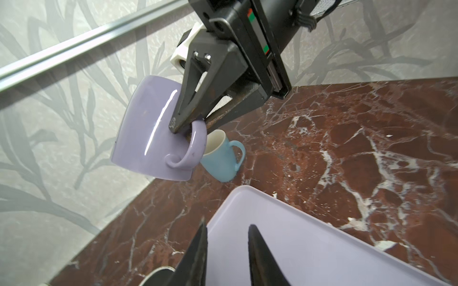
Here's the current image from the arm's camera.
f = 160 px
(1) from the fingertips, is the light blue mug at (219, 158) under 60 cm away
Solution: yes
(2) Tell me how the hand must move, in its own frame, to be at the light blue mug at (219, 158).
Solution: left by 1.9 cm, down by 9.8 cm, forward by 23.2 cm
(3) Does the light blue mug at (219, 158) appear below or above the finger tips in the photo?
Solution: above
